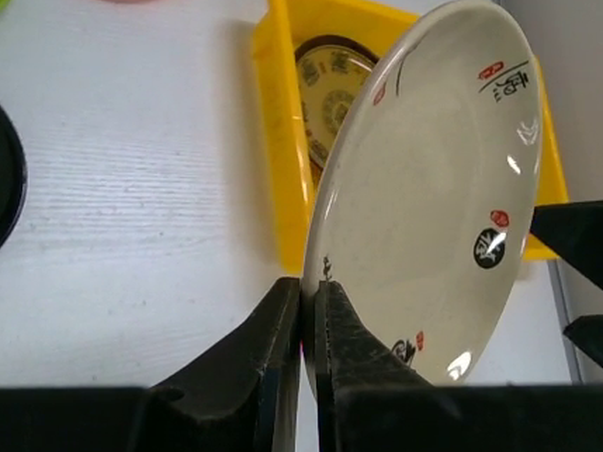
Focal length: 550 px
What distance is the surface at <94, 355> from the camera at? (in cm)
35.5 cm
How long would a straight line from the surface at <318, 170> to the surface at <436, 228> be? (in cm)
26.5 cm
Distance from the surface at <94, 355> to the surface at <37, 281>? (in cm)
5.9 cm
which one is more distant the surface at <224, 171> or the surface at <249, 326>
The surface at <224, 171>
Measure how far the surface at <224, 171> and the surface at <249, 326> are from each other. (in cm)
33.9 cm
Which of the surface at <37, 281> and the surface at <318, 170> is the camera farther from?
The surface at <318, 170>
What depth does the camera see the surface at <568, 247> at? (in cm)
28.3 cm
